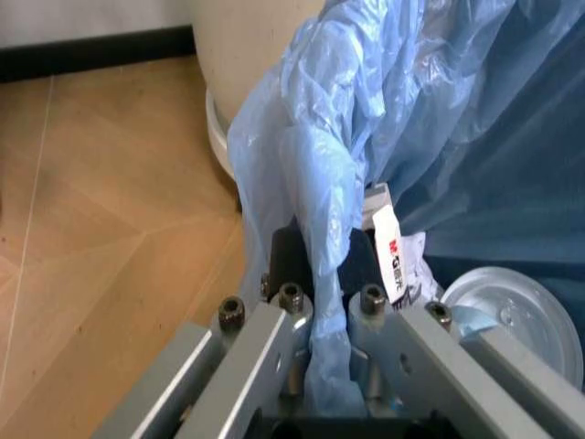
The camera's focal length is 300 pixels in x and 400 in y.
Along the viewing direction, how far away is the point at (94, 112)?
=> 68.4 cm.
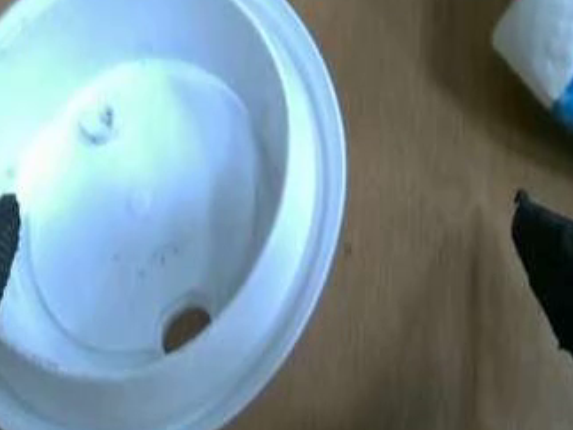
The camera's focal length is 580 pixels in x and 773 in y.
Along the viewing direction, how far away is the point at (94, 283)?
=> 12.7 cm.
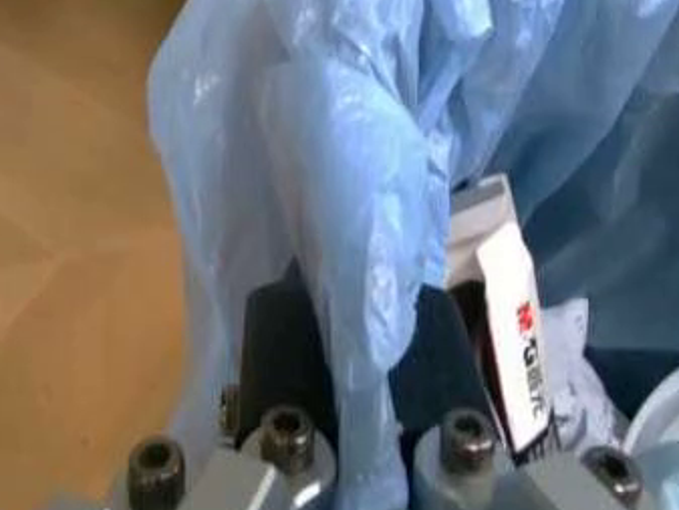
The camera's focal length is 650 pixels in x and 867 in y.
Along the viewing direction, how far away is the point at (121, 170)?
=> 63.1 cm.
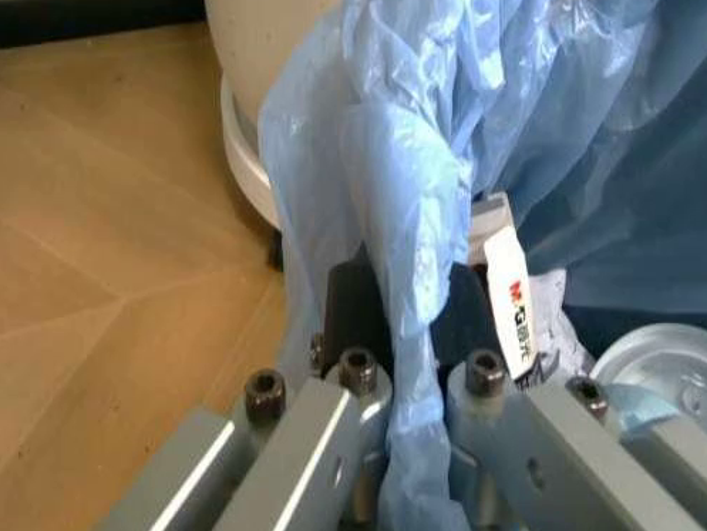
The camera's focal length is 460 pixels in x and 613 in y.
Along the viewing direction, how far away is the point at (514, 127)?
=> 18.2 cm.
